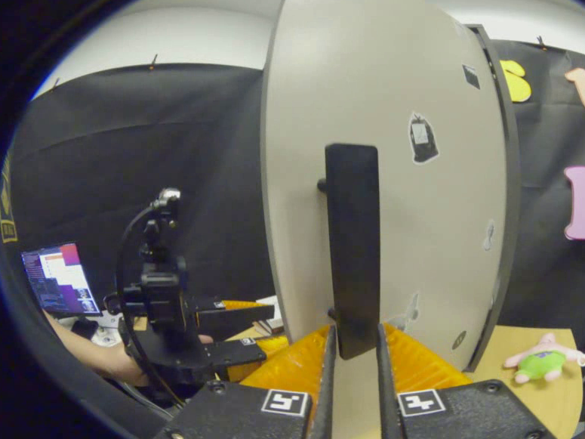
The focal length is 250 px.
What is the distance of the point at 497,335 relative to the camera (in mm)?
454

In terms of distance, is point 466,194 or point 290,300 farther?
point 466,194

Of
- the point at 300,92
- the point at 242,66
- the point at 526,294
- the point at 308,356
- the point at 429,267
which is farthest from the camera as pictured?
the point at 242,66

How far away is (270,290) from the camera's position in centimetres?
104.8

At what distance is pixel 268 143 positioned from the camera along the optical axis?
12.8 cm

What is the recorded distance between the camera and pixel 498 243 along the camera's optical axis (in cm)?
25.6

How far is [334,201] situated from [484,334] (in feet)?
1.426

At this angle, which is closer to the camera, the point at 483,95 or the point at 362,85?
the point at 362,85

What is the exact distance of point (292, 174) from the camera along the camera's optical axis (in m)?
0.135

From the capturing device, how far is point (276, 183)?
131 millimetres

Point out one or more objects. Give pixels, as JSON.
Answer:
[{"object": "plush toy", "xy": [543, 362]}]

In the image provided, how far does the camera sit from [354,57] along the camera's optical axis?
0.143m

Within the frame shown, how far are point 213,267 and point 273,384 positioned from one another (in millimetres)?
1160

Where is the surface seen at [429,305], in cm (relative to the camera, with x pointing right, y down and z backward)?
(13.5, 10.0, -20.2)

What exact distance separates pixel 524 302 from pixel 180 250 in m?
1.585

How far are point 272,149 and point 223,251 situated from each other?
42.18 inches

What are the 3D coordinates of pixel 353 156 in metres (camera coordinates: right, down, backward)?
(0.029, -0.036, -0.114)

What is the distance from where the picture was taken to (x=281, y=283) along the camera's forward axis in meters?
0.136
